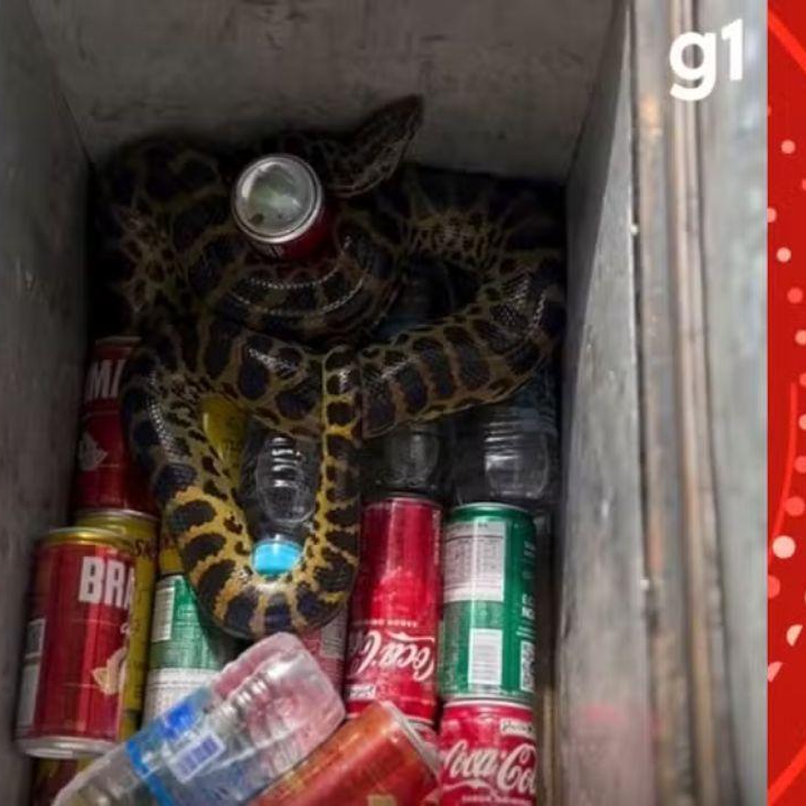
- Along its longest axis, how long is the green soda can near column 487, row 605? Report lengths in feet.
- approx. 0.4 feet
- Edge to edge, how wide is the green soda can near column 487, row 605? Report lengths in feet.
- approx. 0.2 feet
- How wide do my fingers need to spread to hold the clear plastic bottle near column 222, row 736? Report lengths in feet.
- approx. 0.2 feet
- How wide is the aluminum can near column 77, row 644, so I know how far to open the claw? Report lengths in feet.
- approx. 0.2 feet
- Estimate the actual length of the aluminum can near column 77, row 644. Report lengths in feet.
- approx. 0.4 feet
